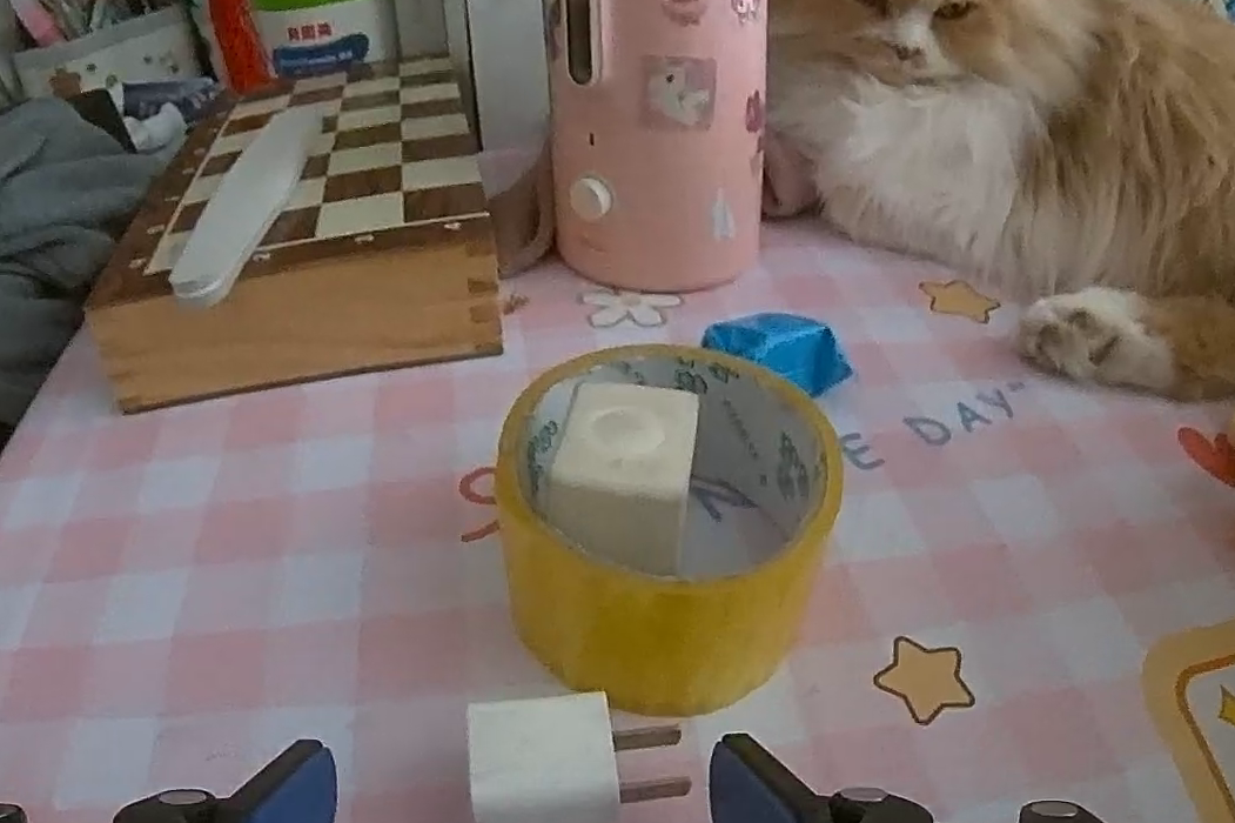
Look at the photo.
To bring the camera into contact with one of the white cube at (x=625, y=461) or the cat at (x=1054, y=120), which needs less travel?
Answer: The white cube.
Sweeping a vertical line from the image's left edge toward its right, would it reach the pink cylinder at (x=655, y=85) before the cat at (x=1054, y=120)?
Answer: Yes.
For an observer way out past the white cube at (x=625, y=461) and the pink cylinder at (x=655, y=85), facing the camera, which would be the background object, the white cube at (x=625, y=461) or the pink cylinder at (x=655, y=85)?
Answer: The white cube.
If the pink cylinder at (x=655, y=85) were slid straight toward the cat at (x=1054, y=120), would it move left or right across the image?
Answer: Right.
